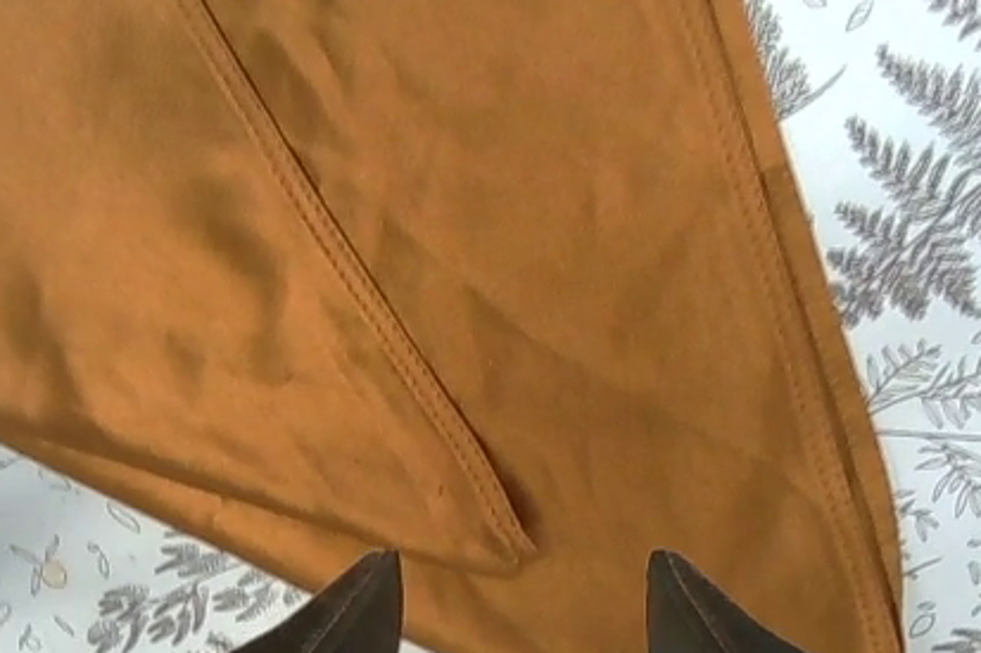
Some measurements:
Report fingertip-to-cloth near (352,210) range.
14.5 centimeters
